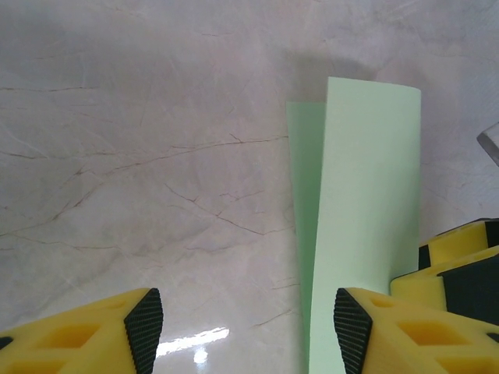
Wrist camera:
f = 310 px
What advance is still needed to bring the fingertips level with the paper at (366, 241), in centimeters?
7.6
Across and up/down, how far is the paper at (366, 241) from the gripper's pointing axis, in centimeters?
right by 7.0, down by 3.3
